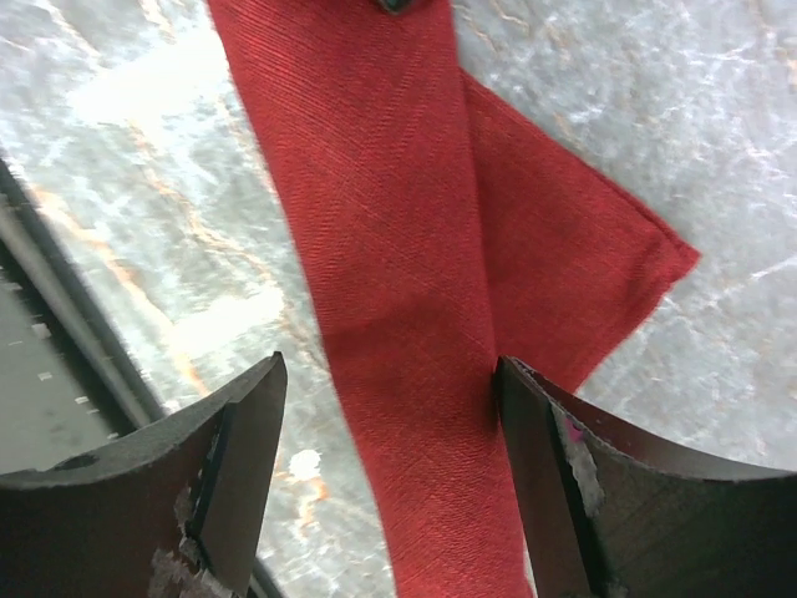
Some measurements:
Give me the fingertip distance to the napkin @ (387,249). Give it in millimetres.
Something like 37 millimetres.

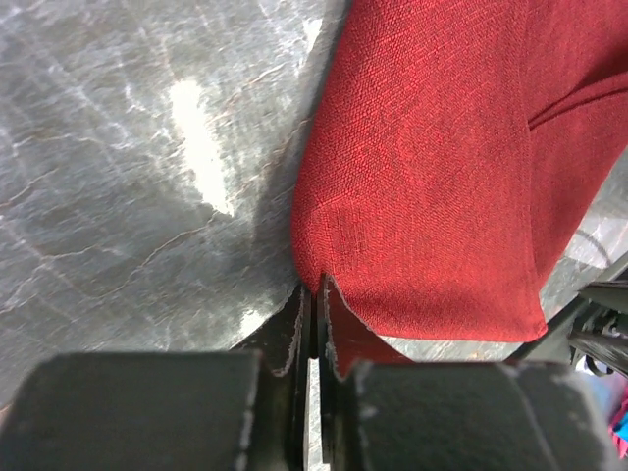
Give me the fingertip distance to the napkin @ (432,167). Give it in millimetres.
Something like 74 millimetres.

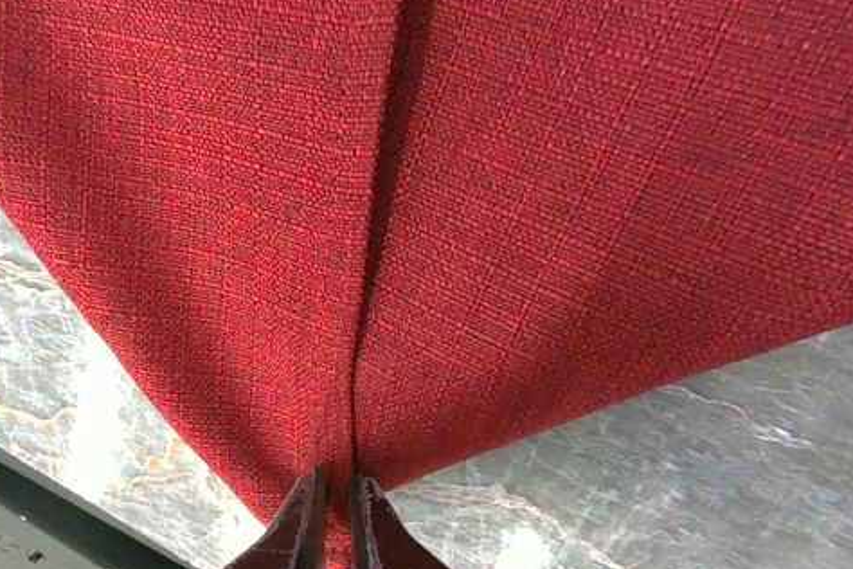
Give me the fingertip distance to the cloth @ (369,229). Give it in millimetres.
Something like 56 millimetres.

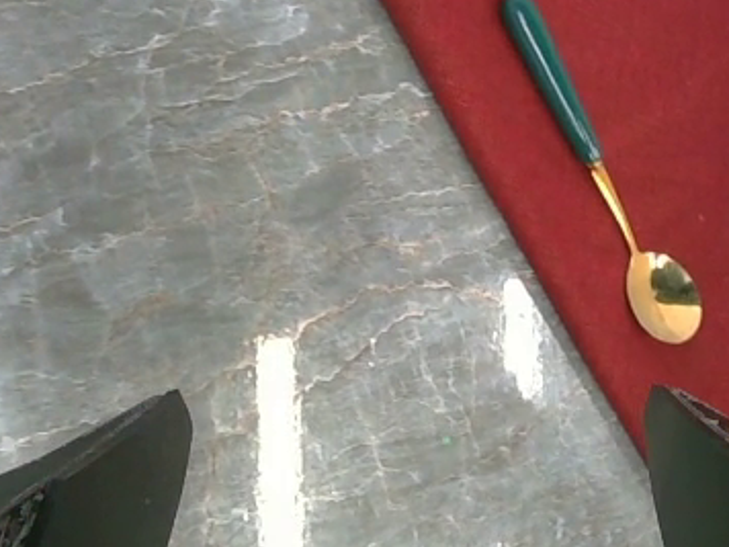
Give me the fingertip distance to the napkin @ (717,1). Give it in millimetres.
Something like 356 millimetres.

